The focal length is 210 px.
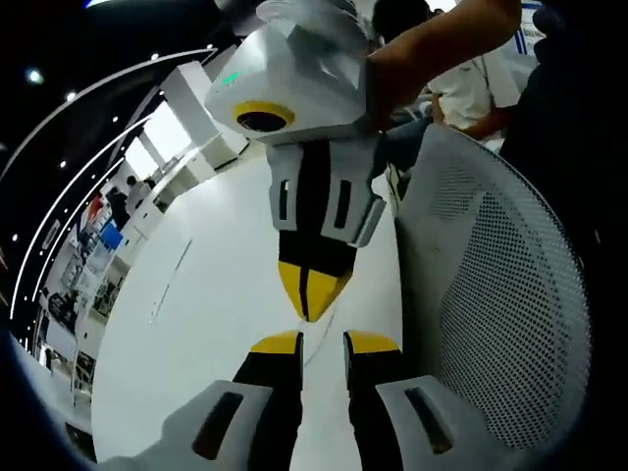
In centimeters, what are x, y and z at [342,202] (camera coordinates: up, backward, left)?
(1.9, -11.6, -1.3)

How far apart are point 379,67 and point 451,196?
156 mm

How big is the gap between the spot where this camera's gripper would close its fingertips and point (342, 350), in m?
0.130

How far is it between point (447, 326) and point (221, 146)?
4.206 metres

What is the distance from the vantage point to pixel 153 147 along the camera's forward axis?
3.774 m

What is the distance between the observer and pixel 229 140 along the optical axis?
11.348 ft

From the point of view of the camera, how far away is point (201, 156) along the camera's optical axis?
2.763 metres

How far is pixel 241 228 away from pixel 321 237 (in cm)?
40.7

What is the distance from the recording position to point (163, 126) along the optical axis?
341.8cm

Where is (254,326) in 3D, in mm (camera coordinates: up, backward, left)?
(-136, -285, 99)

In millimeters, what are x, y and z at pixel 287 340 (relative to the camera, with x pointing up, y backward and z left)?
(-52, -95, 16)

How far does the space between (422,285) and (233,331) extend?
0.289 m

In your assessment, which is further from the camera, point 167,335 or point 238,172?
point 238,172

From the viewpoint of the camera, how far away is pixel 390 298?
0.789 feet

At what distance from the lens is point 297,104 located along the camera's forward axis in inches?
2.74

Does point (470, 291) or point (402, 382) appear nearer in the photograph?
point (402, 382)

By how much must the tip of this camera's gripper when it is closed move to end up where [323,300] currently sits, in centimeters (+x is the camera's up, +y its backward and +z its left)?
(0.9, -0.6, -0.5)

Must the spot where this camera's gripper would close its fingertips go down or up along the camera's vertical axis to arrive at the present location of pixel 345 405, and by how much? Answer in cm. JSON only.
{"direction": "down", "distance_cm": 13.4}

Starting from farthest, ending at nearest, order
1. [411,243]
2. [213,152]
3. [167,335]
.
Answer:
1. [213,152]
2. [167,335]
3. [411,243]

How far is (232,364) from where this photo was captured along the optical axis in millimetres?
250

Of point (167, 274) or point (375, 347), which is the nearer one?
point (375, 347)

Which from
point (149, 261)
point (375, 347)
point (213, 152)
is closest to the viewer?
point (375, 347)

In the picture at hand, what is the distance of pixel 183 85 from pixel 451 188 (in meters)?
4.451

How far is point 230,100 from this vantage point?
0.217ft

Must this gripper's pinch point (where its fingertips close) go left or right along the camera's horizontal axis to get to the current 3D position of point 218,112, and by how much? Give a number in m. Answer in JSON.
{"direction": "left", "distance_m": 0.044}

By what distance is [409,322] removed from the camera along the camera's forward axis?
220 millimetres

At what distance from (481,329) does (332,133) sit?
190mm
